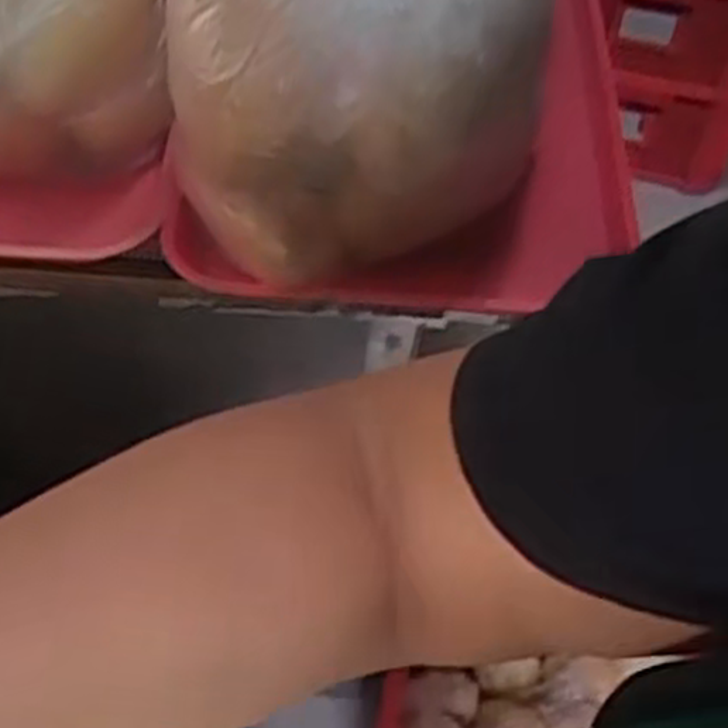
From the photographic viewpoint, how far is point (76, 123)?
71.4cm

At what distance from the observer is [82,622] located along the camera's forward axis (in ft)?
0.88

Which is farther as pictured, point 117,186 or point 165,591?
point 117,186

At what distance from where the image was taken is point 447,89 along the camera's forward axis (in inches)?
23.42

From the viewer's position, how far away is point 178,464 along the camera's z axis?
0.999 ft

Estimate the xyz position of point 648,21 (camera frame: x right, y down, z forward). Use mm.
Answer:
(412, -499, 1700)

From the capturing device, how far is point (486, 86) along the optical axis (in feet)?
2.02

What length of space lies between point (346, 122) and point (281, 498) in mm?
349

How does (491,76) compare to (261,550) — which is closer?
(261,550)

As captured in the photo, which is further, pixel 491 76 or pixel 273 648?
pixel 491 76

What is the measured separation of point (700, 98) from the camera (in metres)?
1.85

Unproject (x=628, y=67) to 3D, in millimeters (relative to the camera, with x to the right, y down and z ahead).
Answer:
(393, -444, 1738)

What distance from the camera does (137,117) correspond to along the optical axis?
28.67 inches

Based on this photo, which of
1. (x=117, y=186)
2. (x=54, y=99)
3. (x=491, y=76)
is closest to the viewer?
(x=491, y=76)

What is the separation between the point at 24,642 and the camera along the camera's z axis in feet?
0.86

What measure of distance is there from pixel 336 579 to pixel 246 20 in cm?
39.9

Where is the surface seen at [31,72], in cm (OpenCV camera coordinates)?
(-20.1, -17.5, 66.9)

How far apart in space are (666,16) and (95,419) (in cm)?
112.6

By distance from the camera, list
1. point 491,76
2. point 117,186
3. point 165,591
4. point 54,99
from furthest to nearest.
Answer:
point 117,186, point 54,99, point 491,76, point 165,591

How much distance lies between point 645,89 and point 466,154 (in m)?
1.22

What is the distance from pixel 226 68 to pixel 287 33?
0.04 m

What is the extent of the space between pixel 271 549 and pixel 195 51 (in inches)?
15.30

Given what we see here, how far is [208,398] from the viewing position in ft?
3.27
